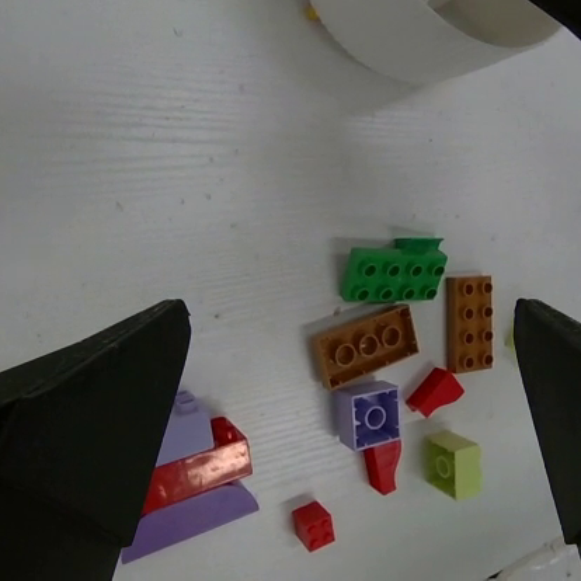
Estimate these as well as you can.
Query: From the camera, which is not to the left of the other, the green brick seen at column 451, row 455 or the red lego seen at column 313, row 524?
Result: The green brick
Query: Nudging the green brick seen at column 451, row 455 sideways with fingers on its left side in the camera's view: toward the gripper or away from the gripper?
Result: Away from the gripper
